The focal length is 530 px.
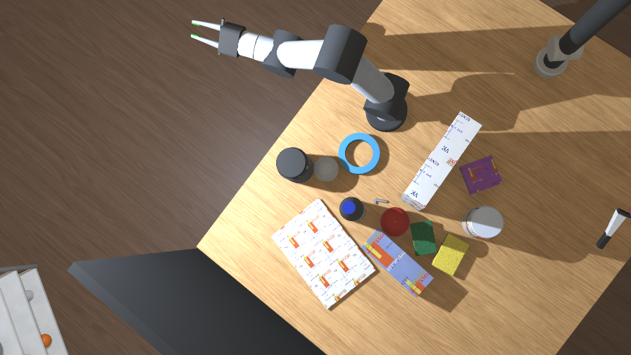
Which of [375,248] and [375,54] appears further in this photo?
[375,54]

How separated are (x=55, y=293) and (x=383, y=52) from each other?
1.983 meters

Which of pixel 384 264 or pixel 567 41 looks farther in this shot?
pixel 384 264

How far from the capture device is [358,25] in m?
2.438

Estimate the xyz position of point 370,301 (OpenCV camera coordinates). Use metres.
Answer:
(0.148, 0.330, 1.411)

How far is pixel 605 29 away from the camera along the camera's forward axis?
90.13 inches

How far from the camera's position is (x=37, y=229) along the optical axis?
255.5cm

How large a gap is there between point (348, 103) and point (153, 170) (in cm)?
135.9

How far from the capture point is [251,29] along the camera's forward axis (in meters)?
2.505

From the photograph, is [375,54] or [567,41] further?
[375,54]

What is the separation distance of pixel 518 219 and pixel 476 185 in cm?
14.3

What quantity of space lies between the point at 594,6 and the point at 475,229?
539 mm

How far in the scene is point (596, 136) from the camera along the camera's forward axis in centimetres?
137.4

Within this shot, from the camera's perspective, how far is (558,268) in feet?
4.450

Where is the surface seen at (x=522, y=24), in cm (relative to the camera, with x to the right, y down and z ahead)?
(55.8, -41.4, 142.7)

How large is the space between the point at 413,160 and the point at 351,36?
1.614 feet

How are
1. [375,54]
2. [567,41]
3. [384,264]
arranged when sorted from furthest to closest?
[375,54]
[384,264]
[567,41]

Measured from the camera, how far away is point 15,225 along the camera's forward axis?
8.442ft

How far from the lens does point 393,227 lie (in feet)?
4.438

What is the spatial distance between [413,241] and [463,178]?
21.5 cm

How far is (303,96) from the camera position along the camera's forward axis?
244.1cm

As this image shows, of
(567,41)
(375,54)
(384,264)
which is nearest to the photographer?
(567,41)

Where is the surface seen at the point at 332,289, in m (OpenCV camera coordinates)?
(0.044, 0.299, 1.417)
